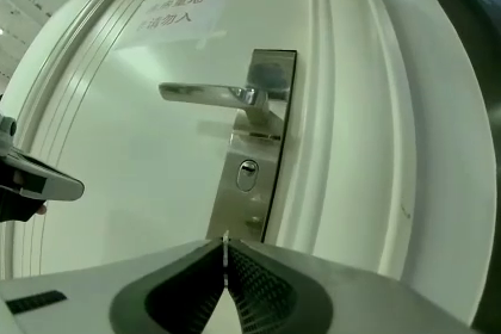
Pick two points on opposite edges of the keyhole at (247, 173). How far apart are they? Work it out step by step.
Physical size ≈ 4.0 cm
Edge pixels: (243, 190), (251, 158)
Apparent size = √((251 − 243)² + (190 − 158)²) = 33 px
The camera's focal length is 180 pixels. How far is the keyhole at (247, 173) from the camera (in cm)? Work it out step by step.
Depth = focal length × physical size / apparent size = 180 × 4.0 / 33 = 21.8 cm
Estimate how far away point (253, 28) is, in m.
0.300
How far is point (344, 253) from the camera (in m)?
0.141
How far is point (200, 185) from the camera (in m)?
0.243
